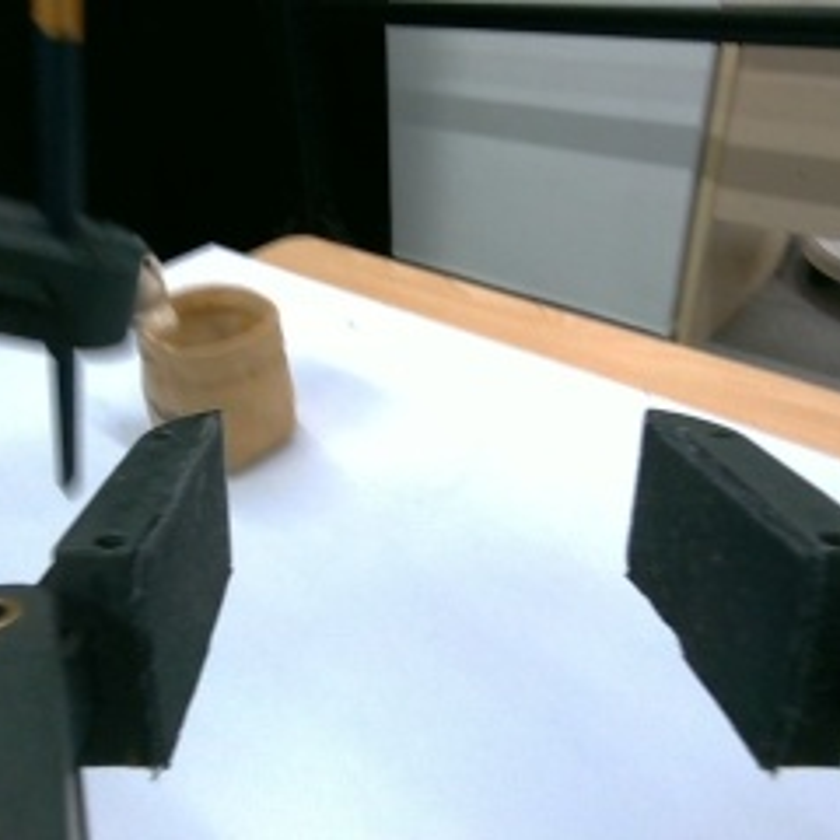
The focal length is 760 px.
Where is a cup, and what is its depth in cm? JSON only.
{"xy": [215, 369], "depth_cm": 36.2}
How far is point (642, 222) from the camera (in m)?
1.47
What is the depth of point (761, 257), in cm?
172.4
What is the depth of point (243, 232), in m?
1.24
